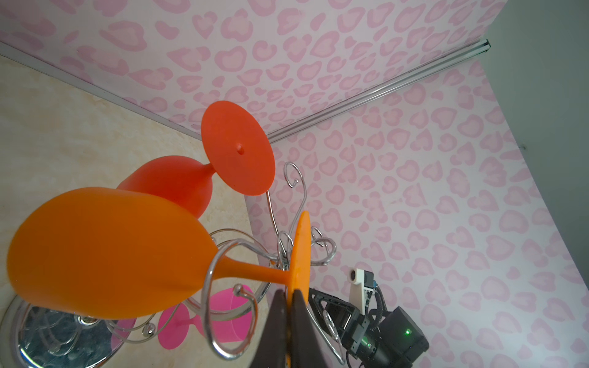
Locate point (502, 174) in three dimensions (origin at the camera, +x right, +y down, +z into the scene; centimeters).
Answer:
(68.5, -2.7, 65.4)

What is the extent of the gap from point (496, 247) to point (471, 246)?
0.07 m

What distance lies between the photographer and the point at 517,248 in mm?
629

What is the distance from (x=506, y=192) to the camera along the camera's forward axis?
0.65 metres

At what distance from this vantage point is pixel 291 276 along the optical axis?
0.09m

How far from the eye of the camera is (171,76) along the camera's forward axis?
1.523 ft

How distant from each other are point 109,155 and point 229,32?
0.32 metres

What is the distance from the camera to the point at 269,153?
200 millimetres

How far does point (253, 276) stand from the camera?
0.10 metres

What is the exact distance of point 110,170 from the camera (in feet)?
1.27

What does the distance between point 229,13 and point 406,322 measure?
25.36 inches

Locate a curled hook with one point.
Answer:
(206, 287)

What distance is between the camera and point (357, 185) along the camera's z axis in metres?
0.78

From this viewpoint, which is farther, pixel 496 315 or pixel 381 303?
pixel 496 315

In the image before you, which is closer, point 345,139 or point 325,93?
point 325,93

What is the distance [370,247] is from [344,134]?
0.41m

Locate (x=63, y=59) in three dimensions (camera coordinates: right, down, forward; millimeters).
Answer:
(-391, -206, 362)

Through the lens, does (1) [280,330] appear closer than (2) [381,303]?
Yes
